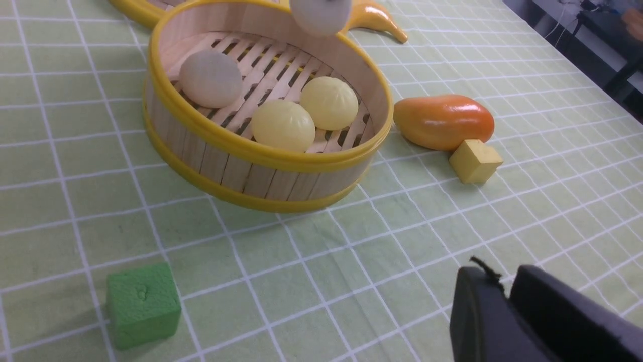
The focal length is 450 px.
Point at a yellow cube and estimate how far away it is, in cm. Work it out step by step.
Pixel: (474, 160)
Edges: (458, 177), (490, 146)
Apparent size = √((490 − 458)² + (177 − 146)²) = 45 px
True size ≈ 4.9 cm
Depth = focal length × true size / apparent size = 450 × 4.9 / 45 = 49.0 cm
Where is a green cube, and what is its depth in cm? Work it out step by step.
Pixel: (143, 303)
Edges: (135, 269), (151, 341)
Apparent size = √((151 − 135)² + (341 − 269)²) = 74 px
True size ≈ 4.5 cm
Depth = focal length × true size / apparent size = 450 × 4.5 / 74 = 27.4 cm
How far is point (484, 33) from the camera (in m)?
0.852
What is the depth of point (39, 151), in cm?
33.9
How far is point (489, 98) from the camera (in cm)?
68.0
